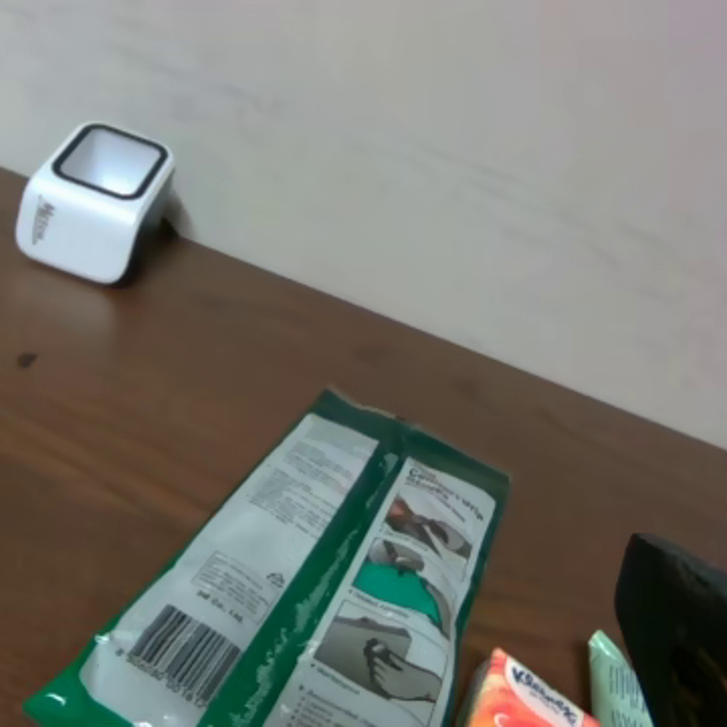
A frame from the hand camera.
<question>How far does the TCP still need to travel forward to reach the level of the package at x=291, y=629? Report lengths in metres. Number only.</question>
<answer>0.133</answer>
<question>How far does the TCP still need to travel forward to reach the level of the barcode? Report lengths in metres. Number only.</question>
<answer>0.111</answer>
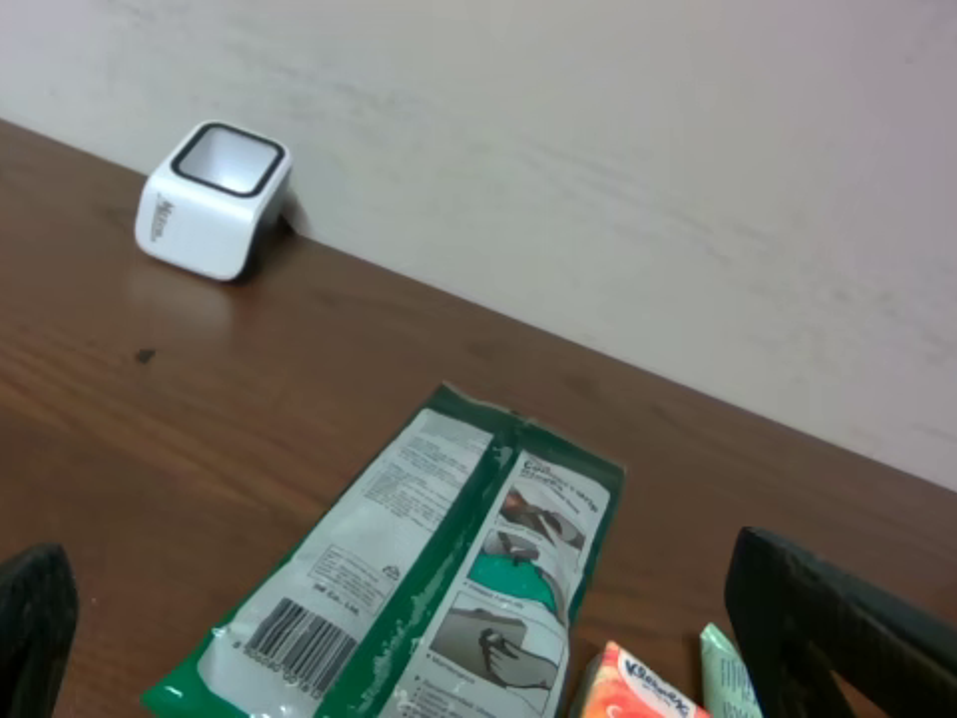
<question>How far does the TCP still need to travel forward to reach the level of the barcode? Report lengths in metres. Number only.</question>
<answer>0.111</answer>
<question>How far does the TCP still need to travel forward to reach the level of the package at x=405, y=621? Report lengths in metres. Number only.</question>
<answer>0.133</answer>
